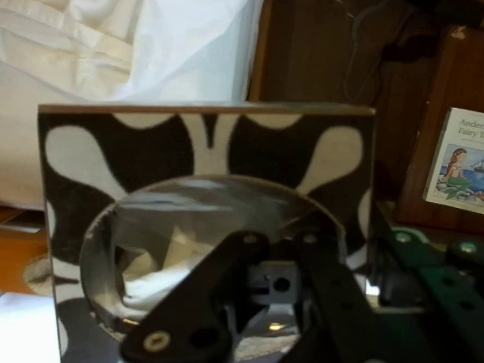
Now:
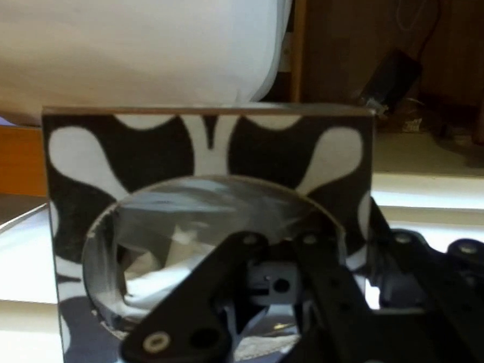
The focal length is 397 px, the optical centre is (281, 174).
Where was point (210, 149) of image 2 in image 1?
moved
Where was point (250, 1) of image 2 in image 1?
hidden
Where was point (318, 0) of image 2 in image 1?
[276, 66]
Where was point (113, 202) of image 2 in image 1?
moved
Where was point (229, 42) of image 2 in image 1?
hidden
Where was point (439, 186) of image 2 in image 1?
hidden
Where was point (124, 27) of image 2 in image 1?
hidden
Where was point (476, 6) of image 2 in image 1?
[411, 86]
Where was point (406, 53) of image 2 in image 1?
hidden
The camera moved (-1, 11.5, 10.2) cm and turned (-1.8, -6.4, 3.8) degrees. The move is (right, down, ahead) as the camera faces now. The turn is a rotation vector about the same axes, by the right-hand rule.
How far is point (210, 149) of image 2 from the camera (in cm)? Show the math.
Match in image 1: it moved, so can't triangulate
Depth by eye ≈ 12.7 cm
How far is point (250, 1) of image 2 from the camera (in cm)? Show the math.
Match in image 1: hidden, so can't triangulate
Depth by eye ≈ 44.8 cm
